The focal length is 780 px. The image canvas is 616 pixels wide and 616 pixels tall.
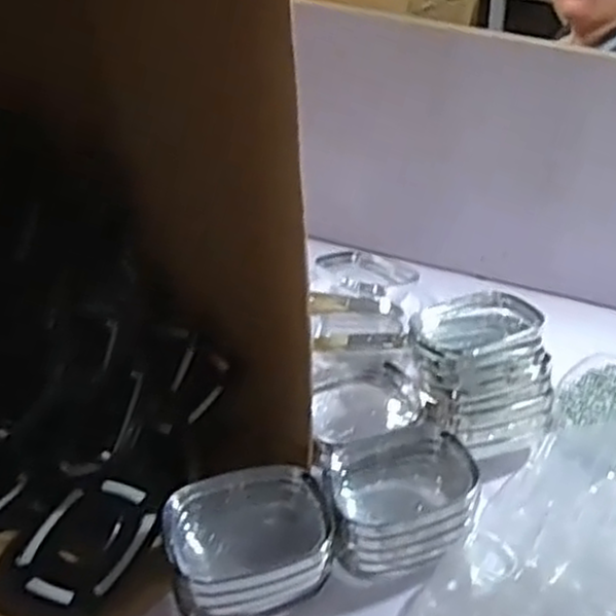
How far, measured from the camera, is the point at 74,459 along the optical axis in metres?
0.678

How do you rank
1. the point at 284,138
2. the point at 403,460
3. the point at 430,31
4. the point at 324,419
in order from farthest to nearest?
the point at 430,31 > the point at 324,419 > the point at 403,460 > the point at 284,138

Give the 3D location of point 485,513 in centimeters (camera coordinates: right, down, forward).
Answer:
(14.6, 16.9, 61.9)

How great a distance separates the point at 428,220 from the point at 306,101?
198mm

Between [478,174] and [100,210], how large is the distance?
43.8cm

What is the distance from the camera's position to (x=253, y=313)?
0.639 m

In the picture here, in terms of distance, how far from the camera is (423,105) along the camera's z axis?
0.913 metres

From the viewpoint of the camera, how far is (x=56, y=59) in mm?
689

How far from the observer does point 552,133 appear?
2.884 feet

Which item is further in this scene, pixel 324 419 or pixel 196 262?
pixel 324 419

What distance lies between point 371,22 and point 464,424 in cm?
45.7

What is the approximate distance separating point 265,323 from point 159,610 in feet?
0.755

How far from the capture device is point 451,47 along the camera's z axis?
34.43 inches

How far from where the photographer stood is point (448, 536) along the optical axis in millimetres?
597

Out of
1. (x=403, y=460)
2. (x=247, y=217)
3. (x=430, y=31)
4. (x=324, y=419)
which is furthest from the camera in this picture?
(x=430, y=31)

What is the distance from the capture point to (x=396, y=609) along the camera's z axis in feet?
1.947

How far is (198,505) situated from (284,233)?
0.216 metres

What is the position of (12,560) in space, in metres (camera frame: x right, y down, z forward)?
(-0.217, 0.193, 0.637)

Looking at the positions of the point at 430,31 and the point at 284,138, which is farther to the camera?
the point at 430,31

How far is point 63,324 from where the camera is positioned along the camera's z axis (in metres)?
0.684

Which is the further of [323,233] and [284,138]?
[323,233]

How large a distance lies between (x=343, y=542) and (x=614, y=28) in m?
1.226

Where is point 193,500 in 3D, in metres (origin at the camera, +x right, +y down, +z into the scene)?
(-0.083, 0.146, 0.612)
